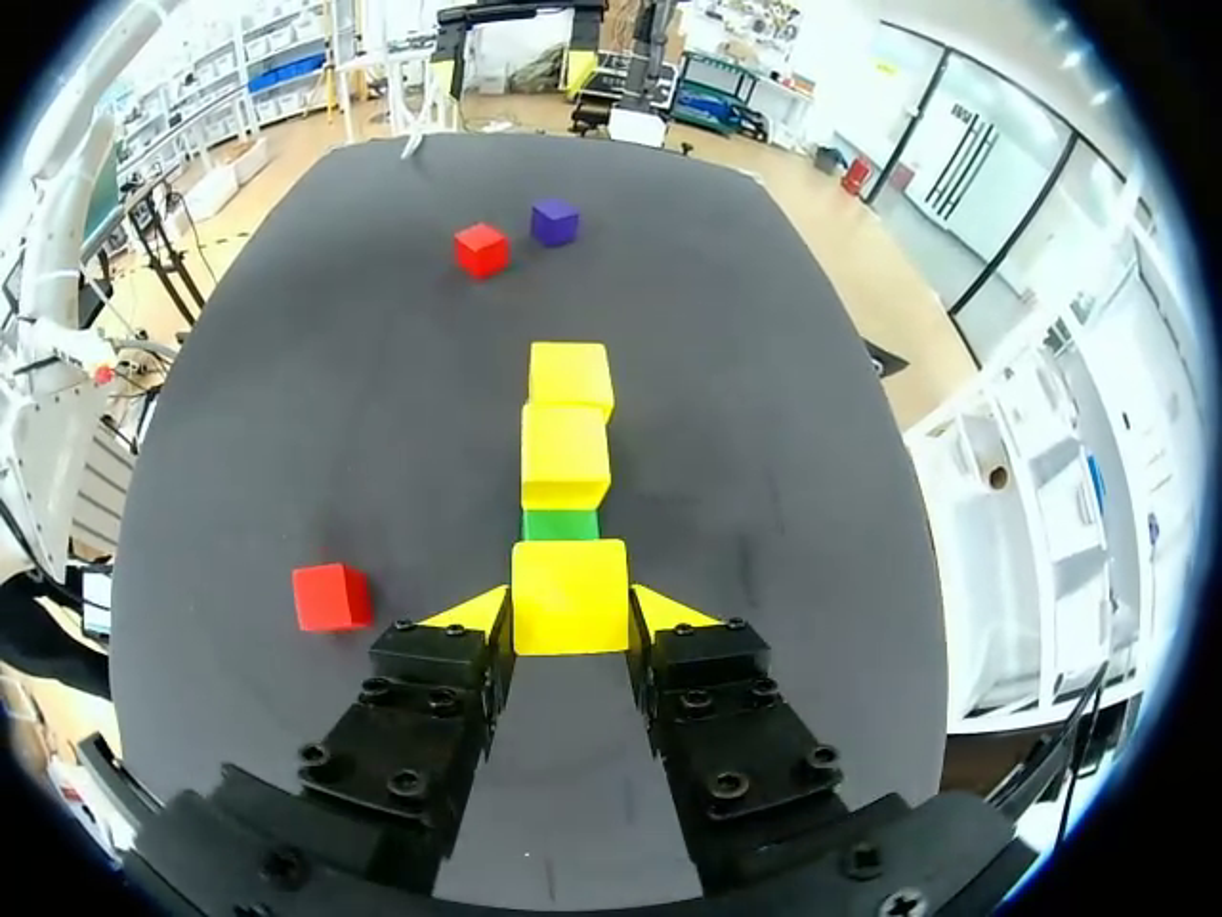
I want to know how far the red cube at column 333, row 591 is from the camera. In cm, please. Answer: That's 15.1 centimetres.
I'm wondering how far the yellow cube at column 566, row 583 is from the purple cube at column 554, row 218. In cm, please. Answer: About 30.1 centimetres apart.
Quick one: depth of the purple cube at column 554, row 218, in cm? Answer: The depth is 30.2 centimetres.
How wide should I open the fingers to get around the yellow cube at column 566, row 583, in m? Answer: Approximately 0.032 metres.
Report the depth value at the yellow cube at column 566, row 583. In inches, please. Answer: About 4.3 inches from the camera.
